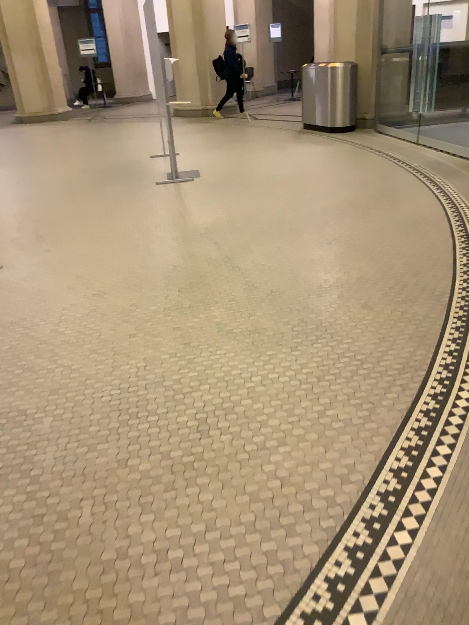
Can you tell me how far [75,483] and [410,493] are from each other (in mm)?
1145

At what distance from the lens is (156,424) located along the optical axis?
2.11m

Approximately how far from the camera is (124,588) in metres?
1.46

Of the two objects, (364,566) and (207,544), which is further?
(207,544)

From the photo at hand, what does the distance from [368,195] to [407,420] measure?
332cm

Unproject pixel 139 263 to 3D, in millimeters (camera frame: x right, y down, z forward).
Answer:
(-693, -309, 3811)

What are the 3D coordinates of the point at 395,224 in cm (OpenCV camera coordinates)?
(130, -65, 414)

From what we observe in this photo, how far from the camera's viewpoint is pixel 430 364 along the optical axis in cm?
236

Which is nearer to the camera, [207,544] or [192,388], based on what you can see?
[207,544]

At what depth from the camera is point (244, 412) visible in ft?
7.04

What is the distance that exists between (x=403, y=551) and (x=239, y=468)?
23.6 inches

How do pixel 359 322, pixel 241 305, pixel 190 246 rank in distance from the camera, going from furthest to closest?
1. pixel 190 246
2. pixel 241 305
3. pixel 359 322

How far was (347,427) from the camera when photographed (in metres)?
2.01

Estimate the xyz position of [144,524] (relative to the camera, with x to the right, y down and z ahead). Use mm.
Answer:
(-284, 698, 1650)

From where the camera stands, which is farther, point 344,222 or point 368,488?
point 344,222

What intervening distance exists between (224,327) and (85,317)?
86 centimetres

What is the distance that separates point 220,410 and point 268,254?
1.83 meters

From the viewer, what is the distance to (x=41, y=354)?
2.71m

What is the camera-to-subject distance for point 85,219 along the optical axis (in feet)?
16.2

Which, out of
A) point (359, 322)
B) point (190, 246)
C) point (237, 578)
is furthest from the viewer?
point (190, 246)

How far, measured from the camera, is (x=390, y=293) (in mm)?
3043

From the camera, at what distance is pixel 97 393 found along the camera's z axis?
2.34 metres

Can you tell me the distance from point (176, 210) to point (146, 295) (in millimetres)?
1902
